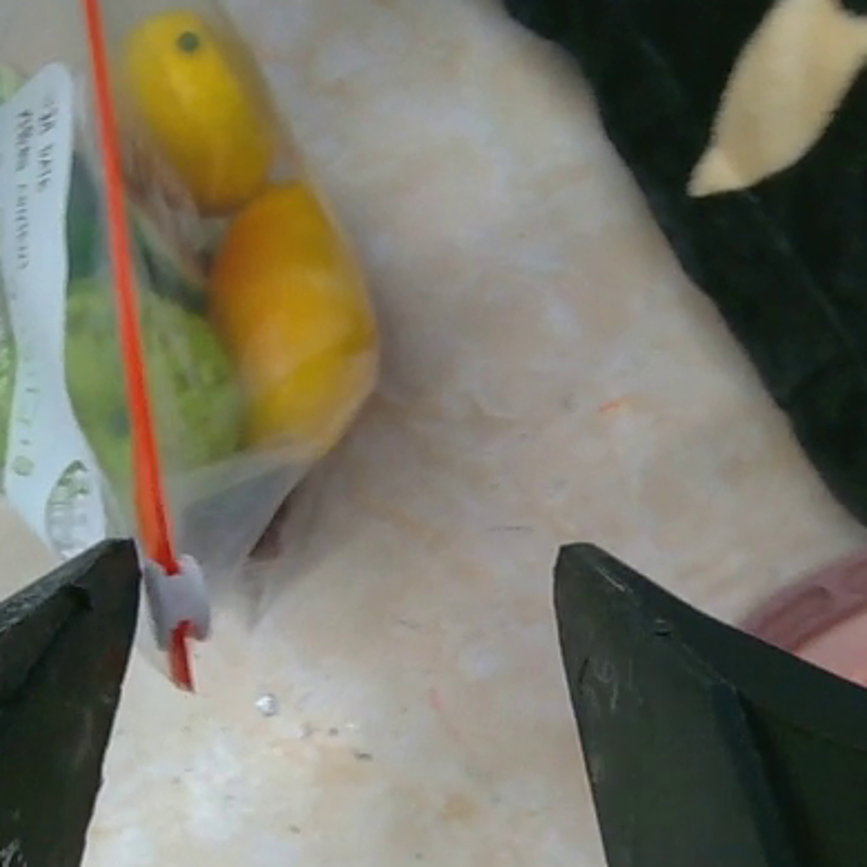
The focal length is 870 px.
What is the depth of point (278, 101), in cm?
43.6
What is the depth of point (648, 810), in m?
0.106
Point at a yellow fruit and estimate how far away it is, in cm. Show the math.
Position in the image: (190, 87)
Edge pixels: (143, 23), (262, 186)
Size in the image = sqrt((262 - 143)^2 + (186 - 23)^2) = 202 px
Real size ≈ 6.4 cm
Depth = focal length * real size / size in the image = 870 * 6.4 / 202 = 27.6 cm
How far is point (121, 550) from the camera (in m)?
0.141
